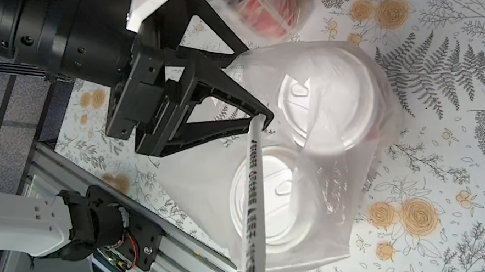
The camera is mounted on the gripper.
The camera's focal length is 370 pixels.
required jaw opening for the white lid at x=341, y=74: 8.1 cm
